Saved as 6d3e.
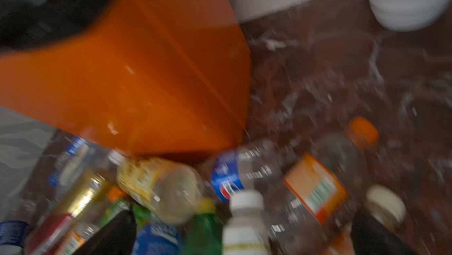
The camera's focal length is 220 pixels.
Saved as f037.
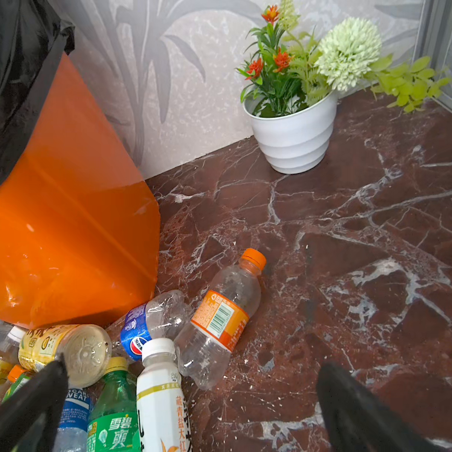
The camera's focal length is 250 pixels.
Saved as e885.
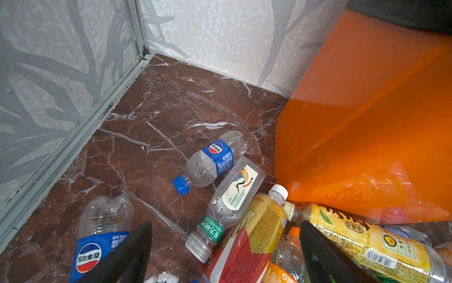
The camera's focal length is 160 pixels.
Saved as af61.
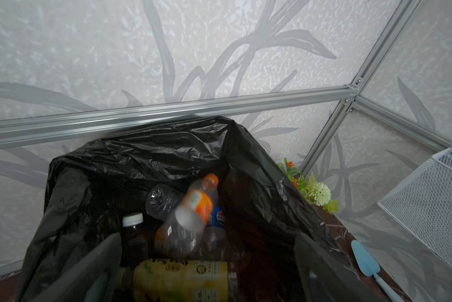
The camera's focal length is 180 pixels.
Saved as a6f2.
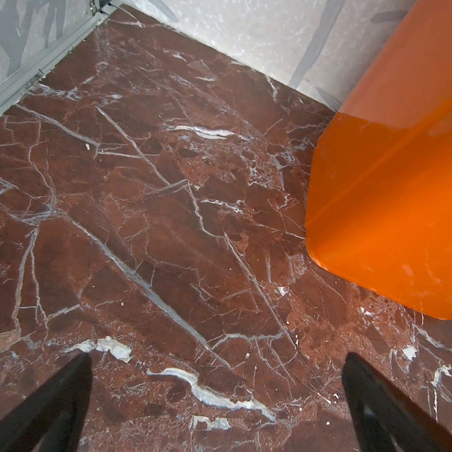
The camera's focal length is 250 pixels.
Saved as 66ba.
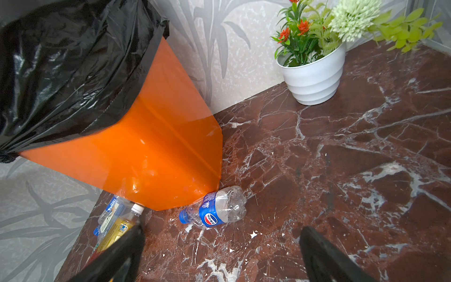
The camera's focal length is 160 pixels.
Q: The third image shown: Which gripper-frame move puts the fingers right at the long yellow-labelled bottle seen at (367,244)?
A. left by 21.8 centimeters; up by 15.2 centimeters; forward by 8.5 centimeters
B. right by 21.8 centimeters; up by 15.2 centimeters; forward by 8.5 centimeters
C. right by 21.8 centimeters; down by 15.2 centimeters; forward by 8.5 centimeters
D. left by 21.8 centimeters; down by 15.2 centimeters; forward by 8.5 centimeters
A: C
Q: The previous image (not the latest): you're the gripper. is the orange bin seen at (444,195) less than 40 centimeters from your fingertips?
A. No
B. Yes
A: B
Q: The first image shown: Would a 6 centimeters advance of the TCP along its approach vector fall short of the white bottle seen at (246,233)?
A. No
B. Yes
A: B
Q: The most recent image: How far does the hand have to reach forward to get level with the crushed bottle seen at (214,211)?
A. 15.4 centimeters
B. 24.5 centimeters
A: A
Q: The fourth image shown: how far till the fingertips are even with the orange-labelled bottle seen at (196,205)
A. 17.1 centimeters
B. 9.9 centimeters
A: A
